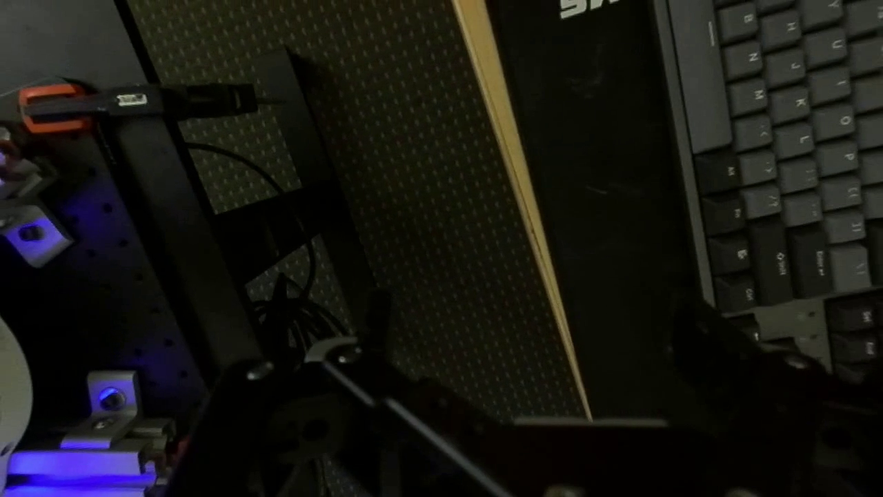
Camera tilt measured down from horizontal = 76 degrees
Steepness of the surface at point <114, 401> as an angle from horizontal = 20 degrees
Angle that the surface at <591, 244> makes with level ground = 0 degrees
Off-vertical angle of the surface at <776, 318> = 83 degrees
